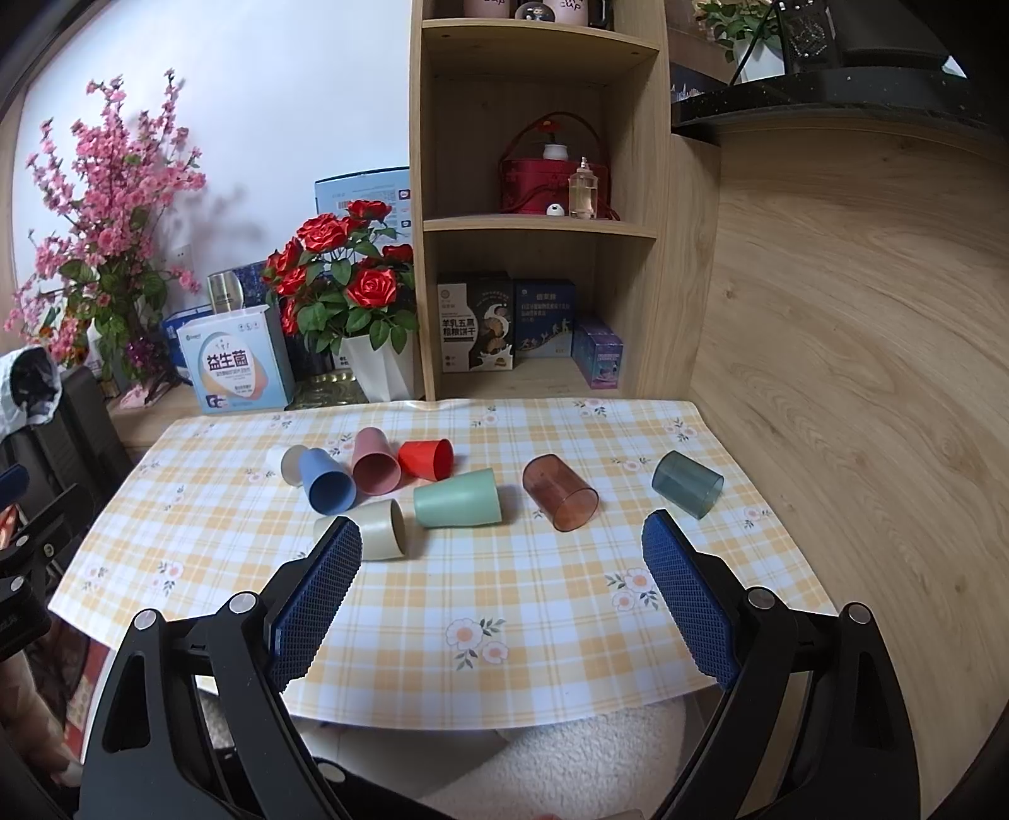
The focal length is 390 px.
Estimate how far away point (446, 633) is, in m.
0.370
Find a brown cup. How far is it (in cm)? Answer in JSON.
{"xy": [552, 482], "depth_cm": 49.0}
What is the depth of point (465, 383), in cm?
90.3
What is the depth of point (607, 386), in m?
0.879
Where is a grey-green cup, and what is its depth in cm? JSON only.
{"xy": [681, 479], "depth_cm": 50.2}
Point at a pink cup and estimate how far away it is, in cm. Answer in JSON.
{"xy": [376, 471], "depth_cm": 57.1}
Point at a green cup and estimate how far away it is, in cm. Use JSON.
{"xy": [464, 499], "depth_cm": 47.2}
